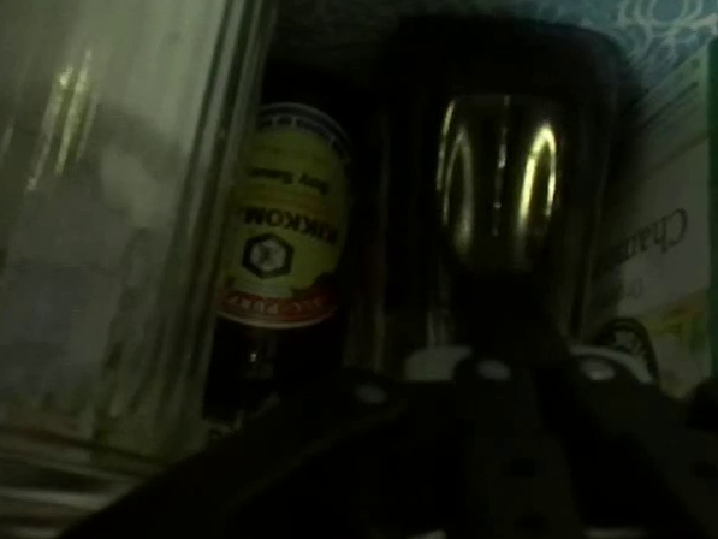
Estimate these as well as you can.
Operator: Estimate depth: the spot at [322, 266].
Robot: 23 centimeters.
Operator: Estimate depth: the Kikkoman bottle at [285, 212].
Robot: 23 centimeters.
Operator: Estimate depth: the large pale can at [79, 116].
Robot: 15 centimeters.
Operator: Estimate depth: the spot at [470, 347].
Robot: 14 centimeters.
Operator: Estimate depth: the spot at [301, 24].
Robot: 23 centimeters.
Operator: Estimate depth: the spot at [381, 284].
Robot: 22 centimeters.
